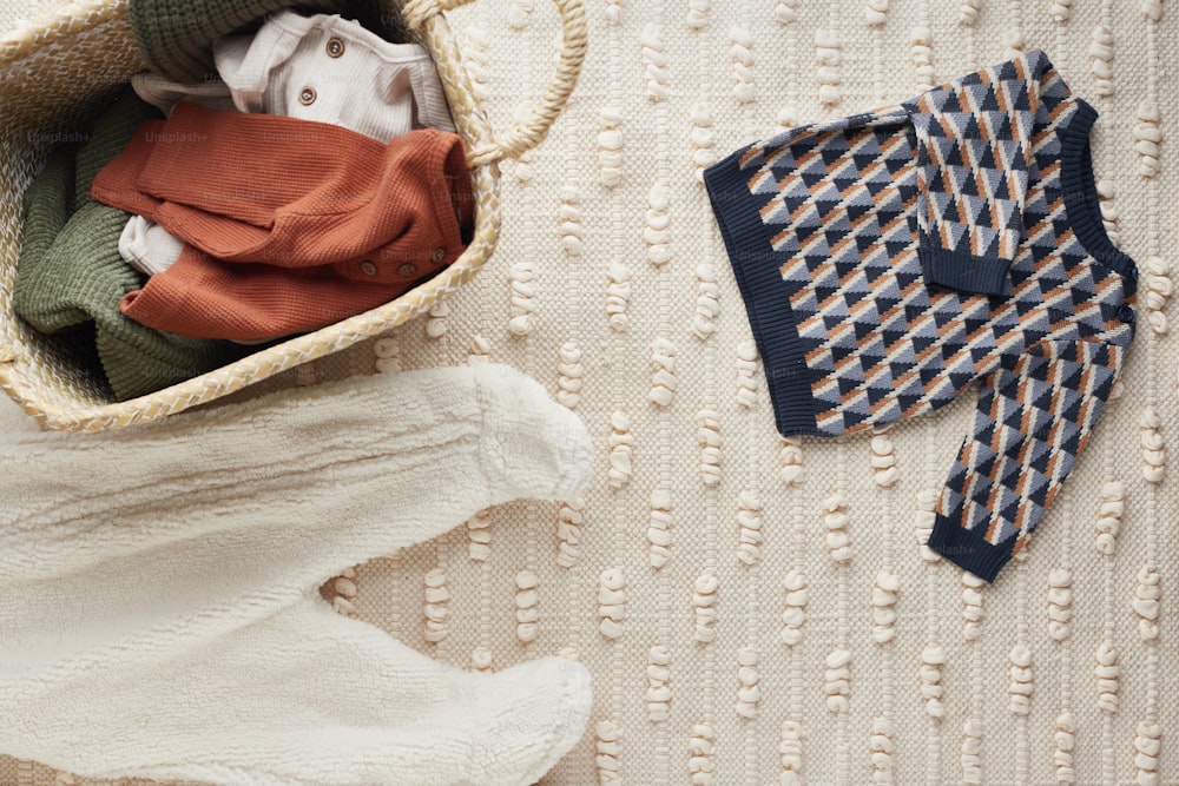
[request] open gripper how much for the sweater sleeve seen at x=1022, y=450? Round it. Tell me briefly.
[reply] Around 0.09 m across.
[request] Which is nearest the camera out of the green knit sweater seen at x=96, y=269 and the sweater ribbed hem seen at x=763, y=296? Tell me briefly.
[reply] The green knit sweater is nearer the lens.
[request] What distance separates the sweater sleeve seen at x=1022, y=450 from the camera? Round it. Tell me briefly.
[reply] About 1.16 m from the camera.
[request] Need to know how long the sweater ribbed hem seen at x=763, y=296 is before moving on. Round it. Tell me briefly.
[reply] Roughly 0.24 m.
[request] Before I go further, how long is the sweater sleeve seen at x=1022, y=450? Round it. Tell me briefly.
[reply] Around 0.22 m long.
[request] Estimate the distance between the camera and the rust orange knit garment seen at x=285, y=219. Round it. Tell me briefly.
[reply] Somewhere near 0.95 m.
